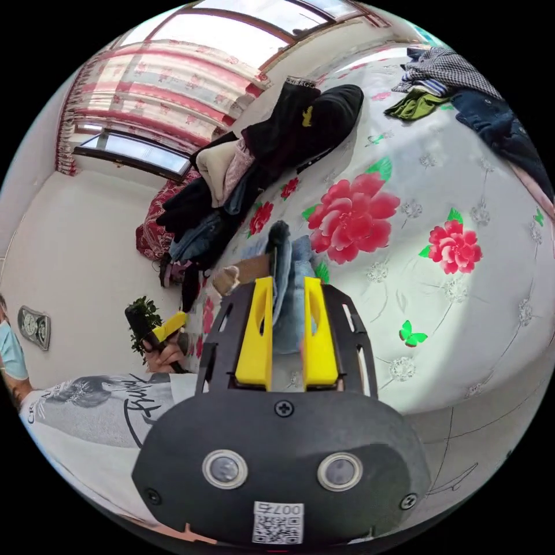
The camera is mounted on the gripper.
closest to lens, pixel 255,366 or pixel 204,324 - pixel 255,366
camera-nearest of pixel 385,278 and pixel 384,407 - pixel 384,407
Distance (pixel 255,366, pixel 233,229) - 79cm
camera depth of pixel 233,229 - 76cm
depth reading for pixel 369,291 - 23cm
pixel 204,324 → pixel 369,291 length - 84cm
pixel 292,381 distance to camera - 29cm
